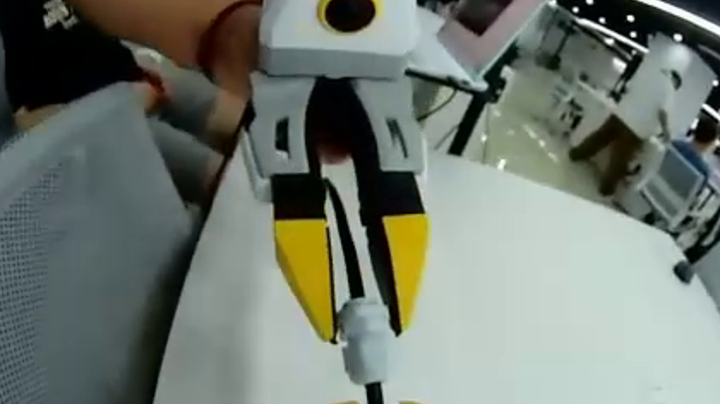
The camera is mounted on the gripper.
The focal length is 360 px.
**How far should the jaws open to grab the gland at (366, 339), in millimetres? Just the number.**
20

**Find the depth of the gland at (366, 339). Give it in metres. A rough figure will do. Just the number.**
0.13

